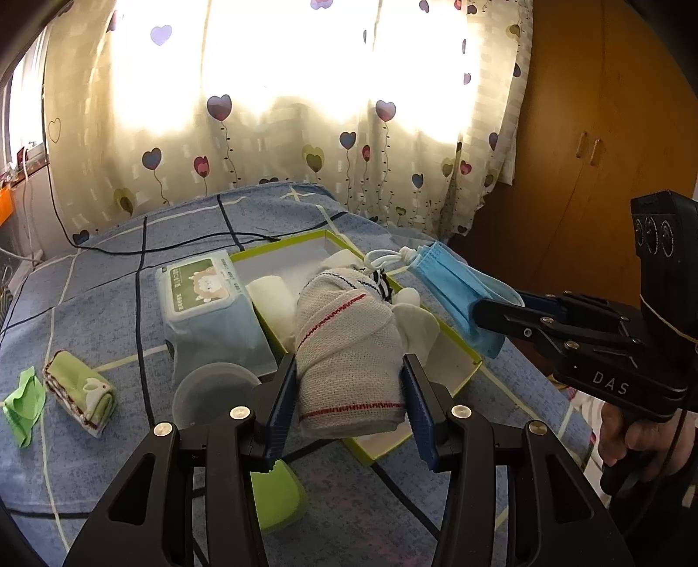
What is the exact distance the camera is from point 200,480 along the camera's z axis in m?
0.149

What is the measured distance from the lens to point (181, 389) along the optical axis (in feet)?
0.503

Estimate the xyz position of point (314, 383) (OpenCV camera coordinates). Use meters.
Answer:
(-0.012, 0.034, 0.095)

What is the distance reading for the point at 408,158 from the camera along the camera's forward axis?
708 mm

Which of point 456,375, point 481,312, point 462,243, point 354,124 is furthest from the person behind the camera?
point 462,243

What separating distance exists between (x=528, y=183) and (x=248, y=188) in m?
0.883

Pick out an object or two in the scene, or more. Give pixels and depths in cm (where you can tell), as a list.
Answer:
- bedsheet [104,284]
- wipes pack [205,302]: 20.3 cm
- rolled beige sock [344,361]: 9.6 cm
- box [453,384]

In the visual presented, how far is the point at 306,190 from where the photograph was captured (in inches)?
21.86

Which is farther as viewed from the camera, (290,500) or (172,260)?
(172,260)

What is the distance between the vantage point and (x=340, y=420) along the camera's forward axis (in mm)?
85

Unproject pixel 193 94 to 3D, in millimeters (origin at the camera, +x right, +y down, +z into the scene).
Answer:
(-323, -416, 376)

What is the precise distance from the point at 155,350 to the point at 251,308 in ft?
0.438

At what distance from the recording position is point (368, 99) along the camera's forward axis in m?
0.580

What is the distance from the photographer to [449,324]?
0.315 metres

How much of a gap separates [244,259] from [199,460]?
296mm

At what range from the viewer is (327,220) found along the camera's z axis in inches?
18.10

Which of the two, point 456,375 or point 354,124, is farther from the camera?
point 354,124

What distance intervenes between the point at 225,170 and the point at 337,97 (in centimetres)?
32.1
